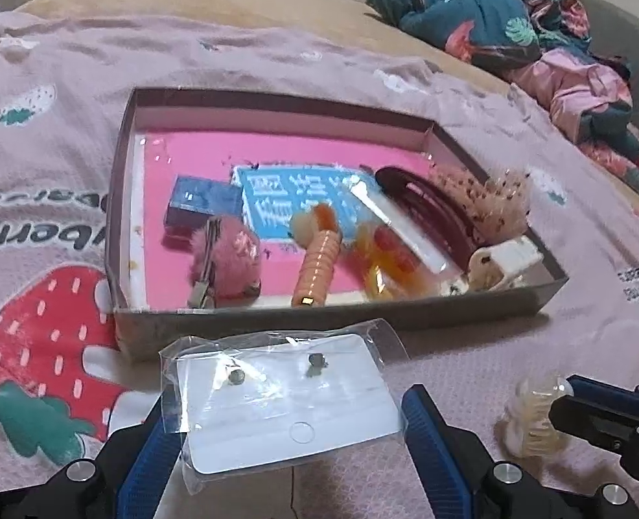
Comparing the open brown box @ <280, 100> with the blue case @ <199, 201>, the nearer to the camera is the blue case.
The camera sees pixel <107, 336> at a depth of 0.171 m.
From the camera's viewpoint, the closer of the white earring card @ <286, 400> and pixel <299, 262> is the white earring card @ <286, 400>.
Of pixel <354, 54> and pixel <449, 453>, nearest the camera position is pixel <449, 453>.
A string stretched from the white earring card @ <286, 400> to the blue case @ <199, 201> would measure 0.141 m.
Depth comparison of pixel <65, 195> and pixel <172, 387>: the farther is pixel <65, 195>.
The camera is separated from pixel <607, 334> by 0.286 m.
